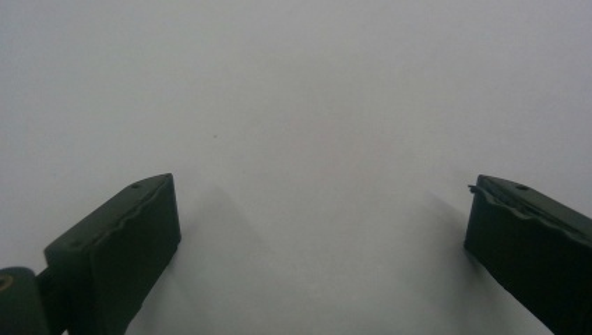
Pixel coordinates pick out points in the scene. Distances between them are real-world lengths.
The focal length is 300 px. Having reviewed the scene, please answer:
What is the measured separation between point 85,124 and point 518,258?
0.492 feet

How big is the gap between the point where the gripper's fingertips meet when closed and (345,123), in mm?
28

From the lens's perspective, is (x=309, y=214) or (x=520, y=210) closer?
(x=520, y=210)

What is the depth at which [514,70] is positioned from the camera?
135 mm

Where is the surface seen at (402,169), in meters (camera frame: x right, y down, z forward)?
(0.040, 0.001, 0.113)

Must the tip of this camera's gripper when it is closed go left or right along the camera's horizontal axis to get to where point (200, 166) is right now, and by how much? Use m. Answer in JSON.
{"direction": "left", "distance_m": 0.044}

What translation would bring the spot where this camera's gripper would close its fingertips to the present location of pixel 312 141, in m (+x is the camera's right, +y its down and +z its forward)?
(-0.002, -0.016, 0.005)

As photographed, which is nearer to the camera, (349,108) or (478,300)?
(478,300)

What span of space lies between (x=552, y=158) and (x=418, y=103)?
0.176ft

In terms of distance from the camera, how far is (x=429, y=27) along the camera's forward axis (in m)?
0.15

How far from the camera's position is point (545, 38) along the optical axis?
145mm

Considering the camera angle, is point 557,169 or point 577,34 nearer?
point 557,169

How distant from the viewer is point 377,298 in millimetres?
95

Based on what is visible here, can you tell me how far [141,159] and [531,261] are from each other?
0.12m

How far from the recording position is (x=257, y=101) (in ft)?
0.41

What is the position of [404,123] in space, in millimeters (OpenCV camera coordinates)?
(44, -17, 121)

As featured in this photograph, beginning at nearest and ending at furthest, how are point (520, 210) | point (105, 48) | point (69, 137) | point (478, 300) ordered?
point (520, 210) → point (478, 300) → point (69, 137) → point (105, 48)

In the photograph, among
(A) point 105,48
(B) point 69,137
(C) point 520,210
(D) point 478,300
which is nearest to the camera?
(C) point 520,210

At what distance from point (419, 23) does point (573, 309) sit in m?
0.13

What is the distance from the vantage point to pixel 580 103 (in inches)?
4.98

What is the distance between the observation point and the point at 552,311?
2.54 inches

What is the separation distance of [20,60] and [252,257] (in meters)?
0.14

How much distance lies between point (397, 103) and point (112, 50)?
0.13 meters

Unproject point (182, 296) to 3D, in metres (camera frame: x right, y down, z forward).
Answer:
(-0.035, 0.041, 0.094)

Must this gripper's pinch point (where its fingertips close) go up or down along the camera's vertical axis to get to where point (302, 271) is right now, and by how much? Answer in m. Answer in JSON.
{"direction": "down", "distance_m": 0.027}

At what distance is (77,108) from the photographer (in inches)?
4.85

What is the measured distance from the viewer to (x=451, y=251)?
10.0 cm
